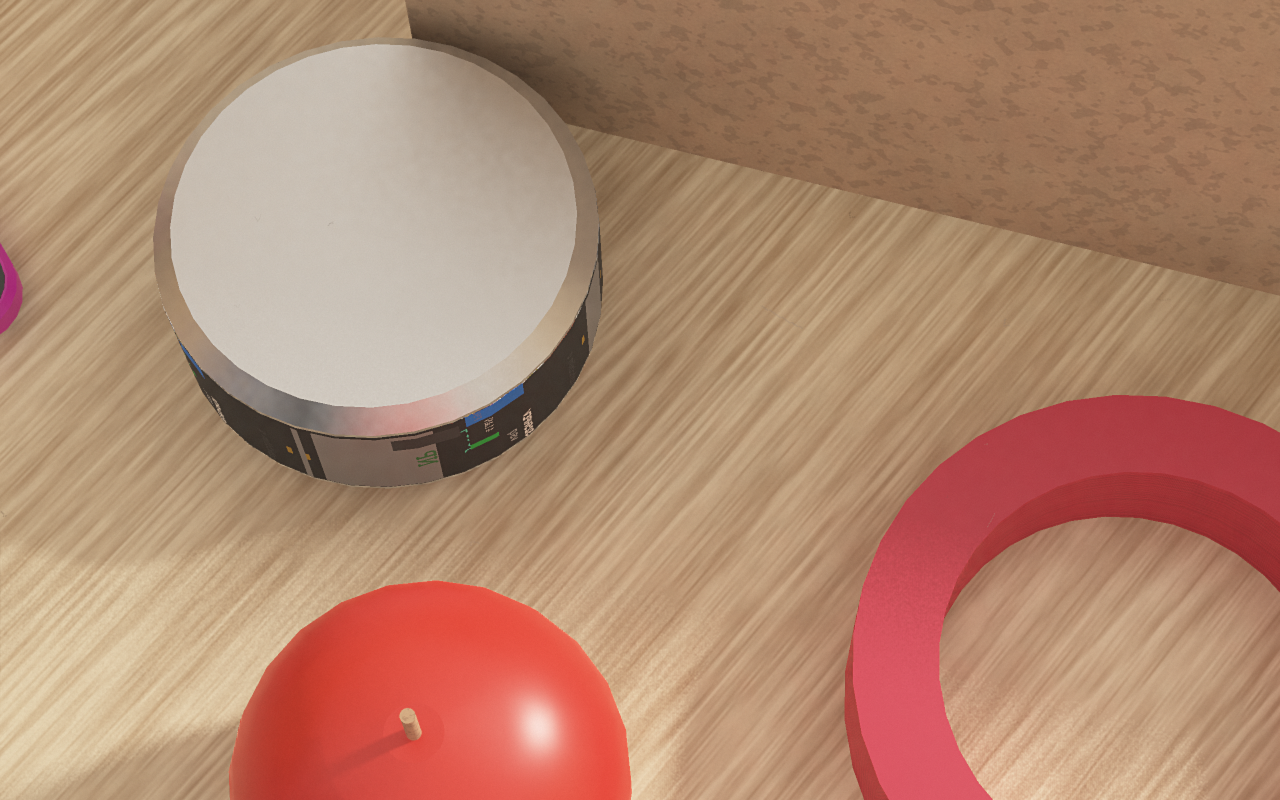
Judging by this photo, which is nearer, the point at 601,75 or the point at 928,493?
the point at 928,493

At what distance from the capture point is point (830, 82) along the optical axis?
0.467 meters

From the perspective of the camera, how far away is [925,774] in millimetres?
432

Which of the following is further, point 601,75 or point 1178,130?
point 601,75

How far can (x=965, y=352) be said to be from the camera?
19.30 inches

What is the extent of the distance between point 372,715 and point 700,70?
0.493 ft

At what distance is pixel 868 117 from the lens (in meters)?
0.475

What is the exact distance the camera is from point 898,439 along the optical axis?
48.3cm

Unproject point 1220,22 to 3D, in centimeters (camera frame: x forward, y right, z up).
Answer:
(41.4, 9.8, 6.4)

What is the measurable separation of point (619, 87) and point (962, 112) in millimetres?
71

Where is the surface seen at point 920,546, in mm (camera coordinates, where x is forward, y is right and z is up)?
(449, 51, -27)

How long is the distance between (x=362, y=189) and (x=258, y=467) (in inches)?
2.36

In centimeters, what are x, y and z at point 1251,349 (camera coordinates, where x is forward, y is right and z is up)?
(49.0, 12.2, 1.0)

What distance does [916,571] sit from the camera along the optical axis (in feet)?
1.466

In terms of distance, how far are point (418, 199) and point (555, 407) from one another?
0.049 metres

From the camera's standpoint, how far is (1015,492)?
45.3 cm

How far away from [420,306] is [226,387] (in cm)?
3.9

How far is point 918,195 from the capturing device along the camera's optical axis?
19.60 inches

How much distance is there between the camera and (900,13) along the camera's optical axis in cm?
43.9

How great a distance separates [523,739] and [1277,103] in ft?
0.566
